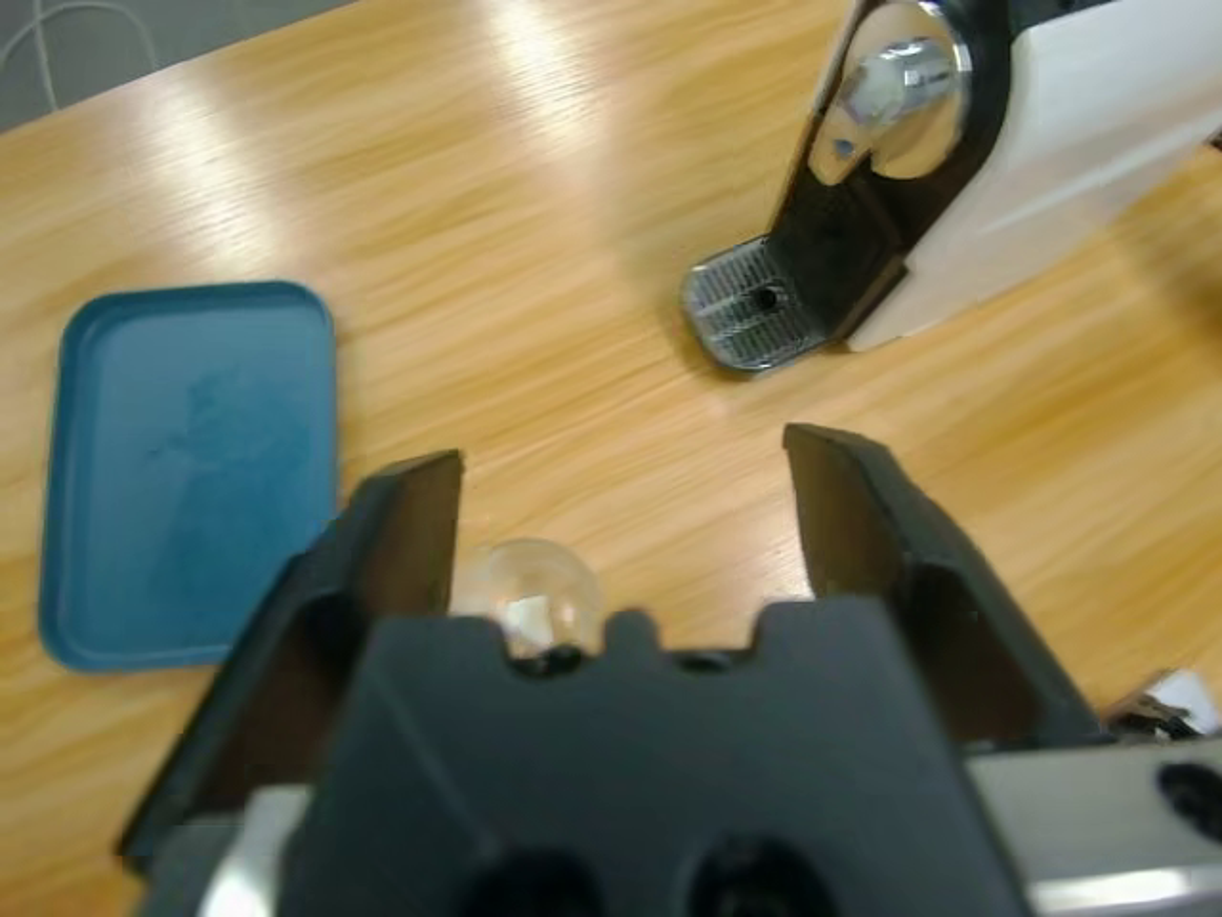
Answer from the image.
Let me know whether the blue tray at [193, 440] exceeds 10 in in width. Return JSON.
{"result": false}

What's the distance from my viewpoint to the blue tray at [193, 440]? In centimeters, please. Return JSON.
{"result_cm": 35}

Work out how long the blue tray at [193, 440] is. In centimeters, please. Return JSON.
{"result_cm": 24}

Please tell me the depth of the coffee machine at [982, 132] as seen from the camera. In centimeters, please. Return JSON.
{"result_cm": 22}

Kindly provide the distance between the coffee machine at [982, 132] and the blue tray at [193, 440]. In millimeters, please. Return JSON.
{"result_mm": 442}

